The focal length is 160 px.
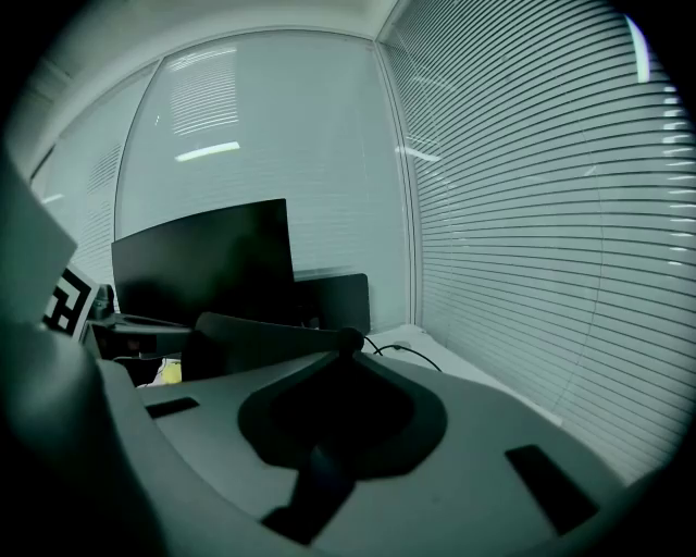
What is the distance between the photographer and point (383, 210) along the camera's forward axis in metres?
0.543

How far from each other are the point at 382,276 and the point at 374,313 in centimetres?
13.7

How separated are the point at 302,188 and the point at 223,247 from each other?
0.295 m

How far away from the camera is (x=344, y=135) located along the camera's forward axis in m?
0.467

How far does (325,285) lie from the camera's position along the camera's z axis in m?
0.455

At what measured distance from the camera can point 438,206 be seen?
460mm

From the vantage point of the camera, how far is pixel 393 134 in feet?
1.692

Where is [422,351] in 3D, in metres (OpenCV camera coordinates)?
(0.221, 0.223, 0.444)

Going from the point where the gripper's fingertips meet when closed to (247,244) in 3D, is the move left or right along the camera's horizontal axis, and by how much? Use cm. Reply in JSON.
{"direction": "left", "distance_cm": 19.8}

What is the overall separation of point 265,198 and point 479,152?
592 millimetres

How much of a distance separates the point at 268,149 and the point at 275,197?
0.168m

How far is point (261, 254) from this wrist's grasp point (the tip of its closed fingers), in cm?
28.2

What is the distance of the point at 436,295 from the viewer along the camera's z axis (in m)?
0.538

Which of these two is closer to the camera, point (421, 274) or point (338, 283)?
point (338, 283)

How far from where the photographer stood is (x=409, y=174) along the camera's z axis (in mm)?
537

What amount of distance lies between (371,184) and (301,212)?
25.8 centimetres

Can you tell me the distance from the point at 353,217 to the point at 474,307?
452 mm

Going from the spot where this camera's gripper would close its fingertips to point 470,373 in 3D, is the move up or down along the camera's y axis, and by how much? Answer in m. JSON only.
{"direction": "down", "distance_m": 0.189}

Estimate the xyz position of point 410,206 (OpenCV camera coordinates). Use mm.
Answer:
(228, -264, 557)

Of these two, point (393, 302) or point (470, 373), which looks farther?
point (393, 302)

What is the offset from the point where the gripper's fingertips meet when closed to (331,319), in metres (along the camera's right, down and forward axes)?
(-0.045, 0.071, 0.370)

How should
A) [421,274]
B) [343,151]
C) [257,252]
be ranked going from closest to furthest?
[257,252], [343,151], [421,274]

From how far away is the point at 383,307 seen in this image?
59.0 cm

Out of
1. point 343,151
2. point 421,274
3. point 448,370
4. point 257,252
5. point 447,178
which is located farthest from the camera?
point 421,274

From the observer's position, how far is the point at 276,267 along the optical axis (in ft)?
1.045

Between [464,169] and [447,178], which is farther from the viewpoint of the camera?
[447,178]

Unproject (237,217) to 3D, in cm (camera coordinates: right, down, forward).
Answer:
(-22.7, -12.4, 28.8)
